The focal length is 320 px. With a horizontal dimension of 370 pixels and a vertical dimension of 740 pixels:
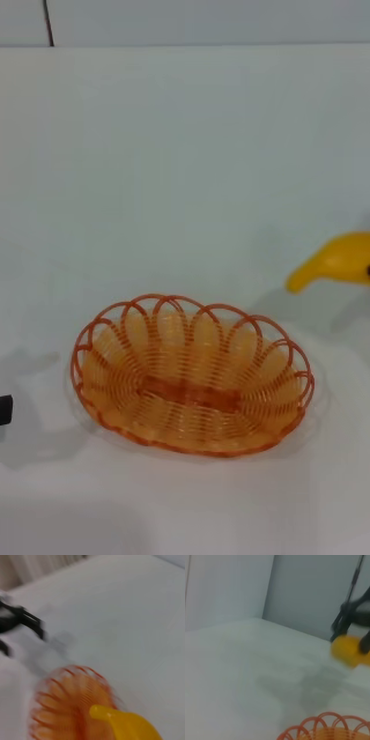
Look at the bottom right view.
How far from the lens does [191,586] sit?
680 mm

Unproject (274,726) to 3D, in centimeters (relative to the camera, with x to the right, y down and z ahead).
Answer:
(-0.3, 10.5, 42.7)

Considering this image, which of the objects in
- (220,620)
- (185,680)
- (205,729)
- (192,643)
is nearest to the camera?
(205,729)

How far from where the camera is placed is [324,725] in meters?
0.383

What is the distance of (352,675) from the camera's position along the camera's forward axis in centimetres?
69.2

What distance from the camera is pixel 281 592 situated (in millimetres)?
1006

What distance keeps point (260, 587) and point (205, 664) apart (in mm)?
446

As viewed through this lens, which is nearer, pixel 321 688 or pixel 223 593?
pixel 321 688

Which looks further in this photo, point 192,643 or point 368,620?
point 192,643

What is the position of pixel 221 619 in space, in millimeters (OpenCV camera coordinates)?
(-143, -70, 821)

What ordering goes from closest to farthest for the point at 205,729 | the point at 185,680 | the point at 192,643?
the point at 205,729 → the point at 185,680 → the point at 192,643

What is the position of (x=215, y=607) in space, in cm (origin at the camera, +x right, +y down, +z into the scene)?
(-14.9, -9.6, 78.3)

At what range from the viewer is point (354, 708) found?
537 millimetres

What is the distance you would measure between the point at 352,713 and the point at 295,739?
0.655 feet

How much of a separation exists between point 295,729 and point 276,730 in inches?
1.22

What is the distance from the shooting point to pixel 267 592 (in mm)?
1023

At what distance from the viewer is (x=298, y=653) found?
75.5 centimetres

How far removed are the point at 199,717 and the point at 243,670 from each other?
0.605ft

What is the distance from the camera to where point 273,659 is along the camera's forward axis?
26.64 inches

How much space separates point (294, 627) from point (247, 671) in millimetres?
456

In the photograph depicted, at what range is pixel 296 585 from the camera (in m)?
0.981

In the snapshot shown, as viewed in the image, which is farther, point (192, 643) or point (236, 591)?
point (236, 591)

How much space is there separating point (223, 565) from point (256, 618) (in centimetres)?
27.1
